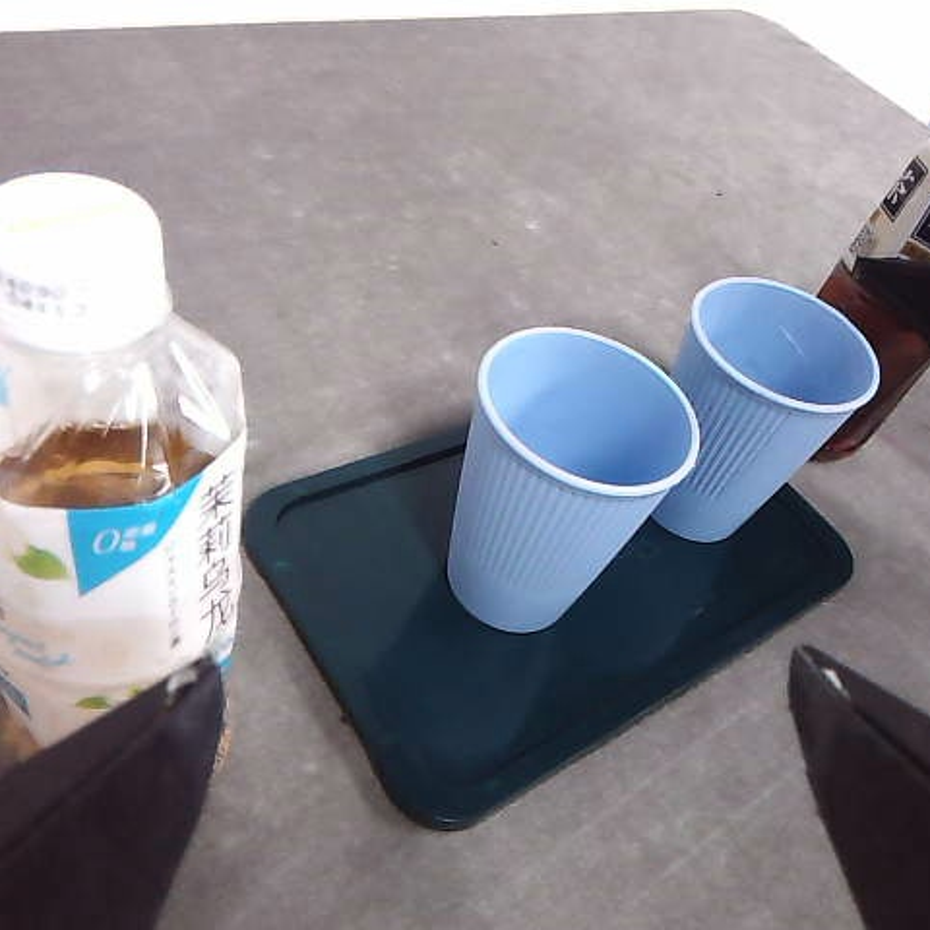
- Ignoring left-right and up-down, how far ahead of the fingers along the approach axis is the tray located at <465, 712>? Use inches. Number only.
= 7.2
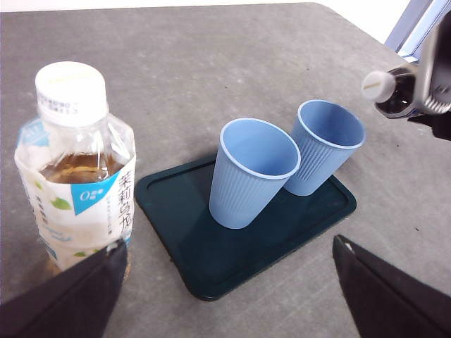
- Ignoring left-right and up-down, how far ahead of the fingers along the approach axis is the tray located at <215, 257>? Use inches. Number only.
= 7.2
